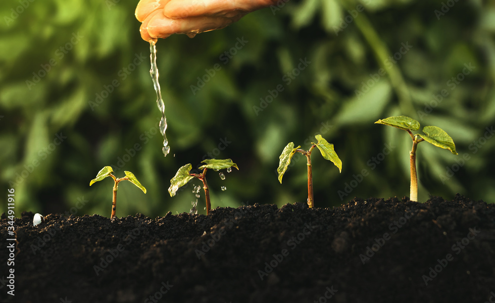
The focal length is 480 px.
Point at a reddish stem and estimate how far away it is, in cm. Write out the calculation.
Position in the image: (205, 188)
Edges: (203, 169), (209, 213)
Apparent size = √((209 - 203)² + (213 - 169)²) = 44 px
Physical size ≈ 3.9 cm
Distance from the camera = focal length × physical size / apparent size = 480 × 3.9 / 44 = 42.5 cm
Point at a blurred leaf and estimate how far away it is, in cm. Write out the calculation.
Position in the image: (365, 105)
Edges: (337, 123), (391, 88)
Apparent size = √((391 - 337)² + (123 - 88)²) = 64 px
Physical size ≈ 7.1 cm
Distance from the camera = focal length × physical size / apparent size = 480 × 7.1 / 64 = 53.2 cm
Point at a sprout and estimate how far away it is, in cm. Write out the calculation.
Position in the image: (428, 136)
Edges: (410, 118), (417, 200)
Apparent size = √((417 - 410)² + (200 - 118)²) = 82 px
Physical size ≈ 6.5 cm
Distance from the camera = focal length × physical size / apparent size = 480 × 6.5 / 82 = 38.0 cm
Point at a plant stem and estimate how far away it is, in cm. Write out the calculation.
Position in the image: (413, 168)
Edges: (412, 132), (413, 200)
Apparent size = √((413 - 412)² + (200 - 132)²) = 68 px
Physical size ≈ 5.6 cm
Distance from the camera = focal length × physical size / apparent size = 480 × 5.6 / 68 = 39.5 cm
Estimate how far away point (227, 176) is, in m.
0.582
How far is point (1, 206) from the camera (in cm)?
60.8
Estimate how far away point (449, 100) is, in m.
0.539
